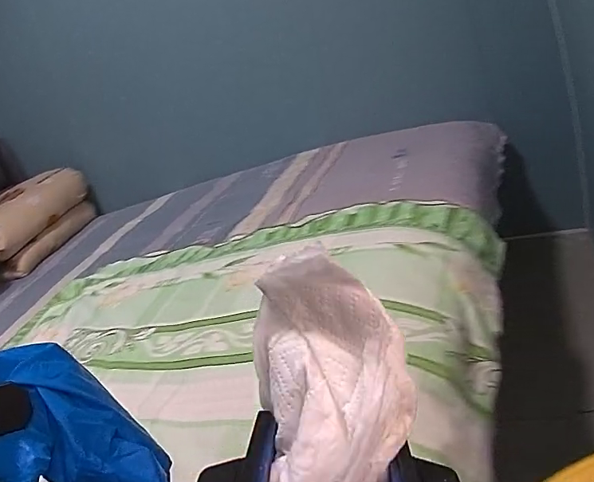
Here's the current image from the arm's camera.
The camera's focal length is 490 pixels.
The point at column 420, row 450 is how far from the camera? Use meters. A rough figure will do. 0.4
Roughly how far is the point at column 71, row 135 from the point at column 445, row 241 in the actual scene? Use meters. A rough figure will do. 2.0
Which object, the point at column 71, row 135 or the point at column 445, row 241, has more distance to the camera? point at column 71, row 135
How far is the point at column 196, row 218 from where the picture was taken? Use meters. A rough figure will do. 1.5
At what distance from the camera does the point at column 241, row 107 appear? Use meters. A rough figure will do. 1.8
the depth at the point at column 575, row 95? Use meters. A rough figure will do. 1.3
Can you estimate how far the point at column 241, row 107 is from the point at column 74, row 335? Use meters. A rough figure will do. 1.2
